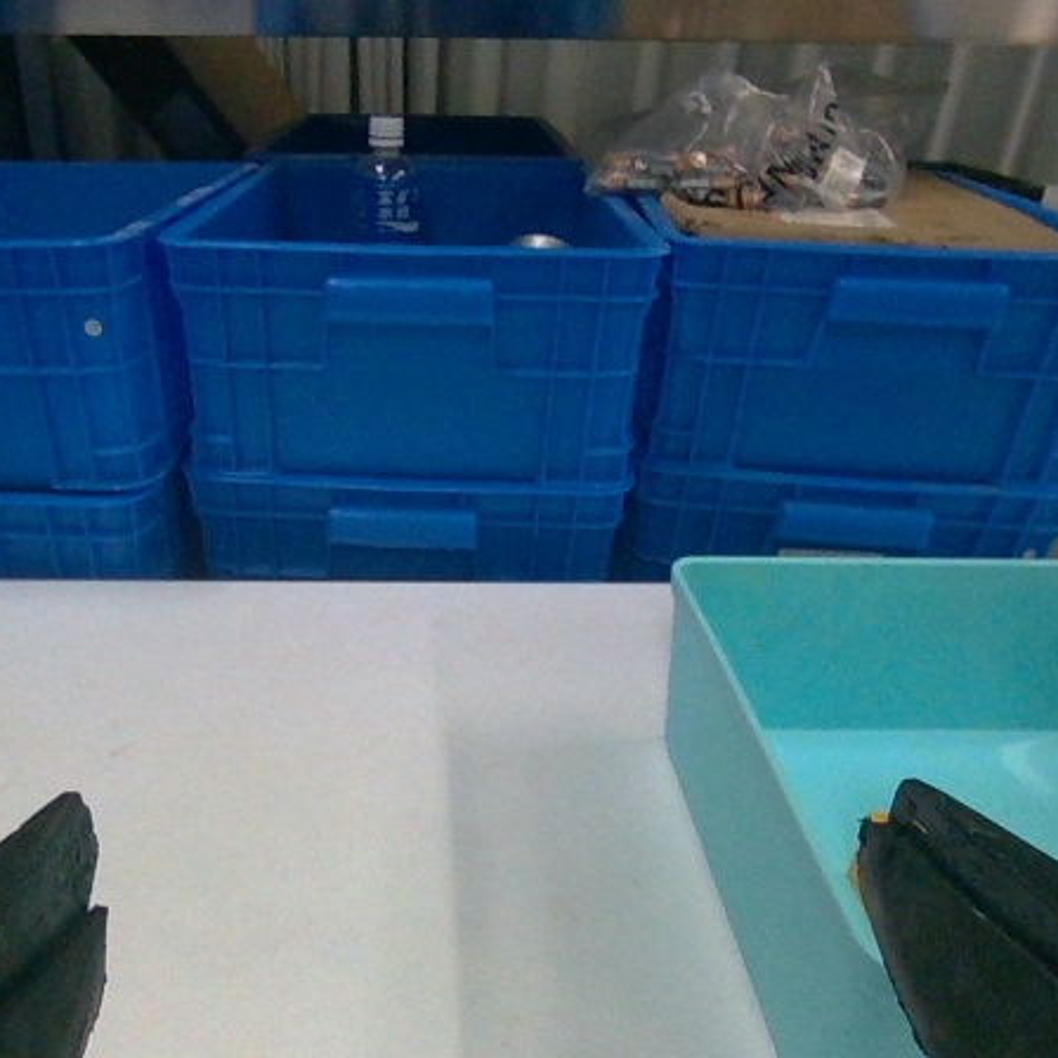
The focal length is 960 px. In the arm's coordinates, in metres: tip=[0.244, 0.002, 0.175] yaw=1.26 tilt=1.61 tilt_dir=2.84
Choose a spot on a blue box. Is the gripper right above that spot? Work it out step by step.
Blue box: at (740, 712)
Spot straight below the gripper: below the picture
Error right in the picture: about 0.115 m
Error up in the picture: about 0.217 m
Picture right, in the arm's axes = (cos(yaw), sin(yaw)) = (cos(1.26), sin(1.26)) = (0.306, 0.952)
Picture up, in the arm's axes = (-sin(yaw), cos(yaw)) = (-0.952, 0.306)
Move = error right * picture right + error up * picture up = 0.115 * (0.306, 0.952) + 0.217 * (-0.952, 0.306) = (-0.171, 0.176) m
New position = tip + move = (0.244, 0.002) + (-0.171, 0.176) = (0.073, 0.178) m
Distance to move = sqrt((-0.171)^2 + 0.176^2) = 0.245 m
Lined up (within 0.02 m)? 0.245 >= 0.02, so no
